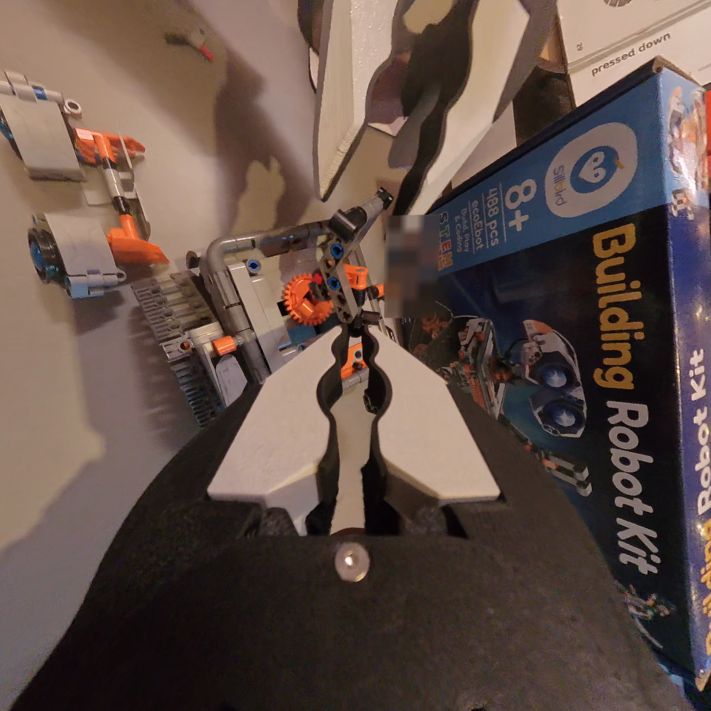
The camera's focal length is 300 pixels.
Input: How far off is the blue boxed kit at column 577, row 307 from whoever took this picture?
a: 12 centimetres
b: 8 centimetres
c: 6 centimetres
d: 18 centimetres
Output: d: 18 centimetres
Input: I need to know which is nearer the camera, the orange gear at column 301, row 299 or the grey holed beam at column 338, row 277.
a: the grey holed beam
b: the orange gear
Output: a: the grey holed beam
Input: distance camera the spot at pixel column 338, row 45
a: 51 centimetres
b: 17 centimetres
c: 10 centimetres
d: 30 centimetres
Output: c: 10 centimetres
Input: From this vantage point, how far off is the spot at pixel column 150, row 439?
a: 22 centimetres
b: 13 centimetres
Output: a: 22 centimetres
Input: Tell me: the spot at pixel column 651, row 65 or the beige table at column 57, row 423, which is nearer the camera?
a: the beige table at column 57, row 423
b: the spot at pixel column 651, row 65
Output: b: the spot at pixel column 651, row 65
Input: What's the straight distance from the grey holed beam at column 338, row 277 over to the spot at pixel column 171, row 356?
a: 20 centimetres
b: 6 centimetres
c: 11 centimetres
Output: c: 11 centimetres
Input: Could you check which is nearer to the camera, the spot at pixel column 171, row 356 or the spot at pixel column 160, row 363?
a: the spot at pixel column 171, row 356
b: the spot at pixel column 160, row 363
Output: a: the spot at pixel column 171, row 356
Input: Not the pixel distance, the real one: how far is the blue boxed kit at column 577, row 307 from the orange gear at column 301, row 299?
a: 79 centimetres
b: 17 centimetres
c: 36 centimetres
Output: b: 17 centimetres
